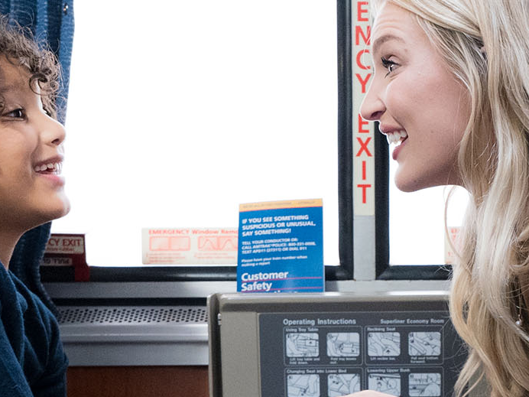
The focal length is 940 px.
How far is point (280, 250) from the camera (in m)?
1.682
